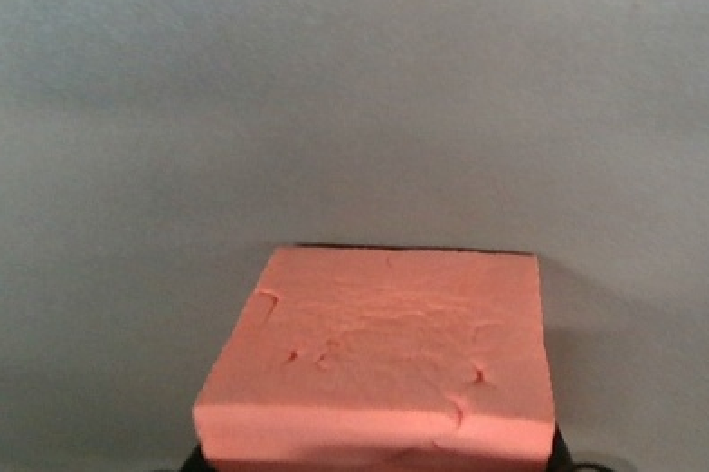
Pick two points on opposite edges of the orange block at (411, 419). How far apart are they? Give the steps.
Actual span ~ 5.9 cm
Endpoints: (196, 419), (554, 419)
Span in pixels = 554 - 196 = 358 px
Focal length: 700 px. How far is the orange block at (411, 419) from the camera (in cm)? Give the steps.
Depth = focal length * actual span / span in pixels = 700 * 5.9 / 358 = 11.5 cm
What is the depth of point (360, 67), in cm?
15.6
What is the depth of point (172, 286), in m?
0.175
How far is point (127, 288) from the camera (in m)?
0.177
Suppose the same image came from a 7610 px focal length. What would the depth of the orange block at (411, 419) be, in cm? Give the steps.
Depth = focal length * actual span / span in pixels = 7610 * 5.9 / 358 = 125.4 cm
